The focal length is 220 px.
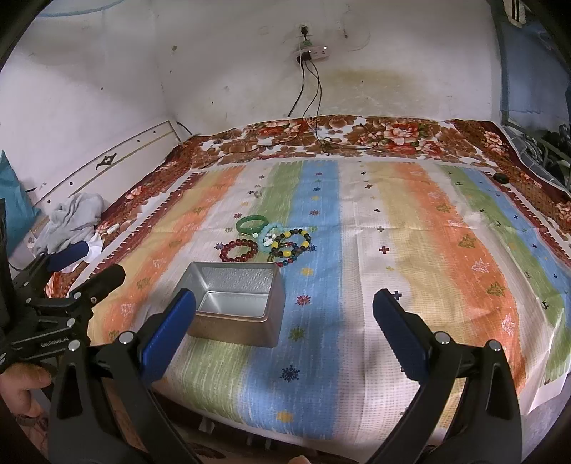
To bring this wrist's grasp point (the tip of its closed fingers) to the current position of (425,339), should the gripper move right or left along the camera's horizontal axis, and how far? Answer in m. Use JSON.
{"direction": "right", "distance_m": 0.052}

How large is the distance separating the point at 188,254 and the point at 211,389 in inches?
11.73

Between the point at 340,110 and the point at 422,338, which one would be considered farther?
the point at 340,110

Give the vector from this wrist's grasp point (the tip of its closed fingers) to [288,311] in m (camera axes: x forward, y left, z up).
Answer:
(0.176, -0.004, -0.081)

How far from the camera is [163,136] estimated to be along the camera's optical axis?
114.3 centimetres

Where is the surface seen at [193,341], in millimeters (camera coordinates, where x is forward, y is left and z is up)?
(275, 136, -164)

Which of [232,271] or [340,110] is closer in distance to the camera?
[232,271]

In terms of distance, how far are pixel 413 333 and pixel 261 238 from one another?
1.283ft

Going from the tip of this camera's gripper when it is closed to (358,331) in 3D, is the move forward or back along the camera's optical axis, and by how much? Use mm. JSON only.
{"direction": "forward", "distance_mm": 124}

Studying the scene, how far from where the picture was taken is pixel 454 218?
0.403 m

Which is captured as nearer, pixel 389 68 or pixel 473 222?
pixel 473 222

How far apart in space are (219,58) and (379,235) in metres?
1.292

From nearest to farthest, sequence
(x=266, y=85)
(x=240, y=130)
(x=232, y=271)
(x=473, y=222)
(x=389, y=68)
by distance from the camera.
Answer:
(x=232, y=271) → (x=473, y=222) → (x=389, y=68) → (x=266, y=85) → (x=240, y=130)

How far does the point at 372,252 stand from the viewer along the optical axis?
37.9 centimetres

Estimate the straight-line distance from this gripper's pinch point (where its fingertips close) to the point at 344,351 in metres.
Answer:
0.171

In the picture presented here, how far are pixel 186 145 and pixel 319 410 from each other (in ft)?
4.436

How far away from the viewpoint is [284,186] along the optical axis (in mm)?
635

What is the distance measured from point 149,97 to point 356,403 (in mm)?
1645

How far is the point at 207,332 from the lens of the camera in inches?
10.43

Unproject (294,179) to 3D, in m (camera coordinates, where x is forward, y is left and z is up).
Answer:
(0.662, -0.026, 0.158)

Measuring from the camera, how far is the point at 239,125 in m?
1.210

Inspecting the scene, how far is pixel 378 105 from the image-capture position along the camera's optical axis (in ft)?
3.128

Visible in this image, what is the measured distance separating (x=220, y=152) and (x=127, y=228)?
1.999ft

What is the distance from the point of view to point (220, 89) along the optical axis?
1.078 meters

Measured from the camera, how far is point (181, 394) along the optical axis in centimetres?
21.2

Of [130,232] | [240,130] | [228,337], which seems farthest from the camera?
[240,130]

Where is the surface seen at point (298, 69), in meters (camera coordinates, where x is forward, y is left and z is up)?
(0.931, -0.070, 0.857)
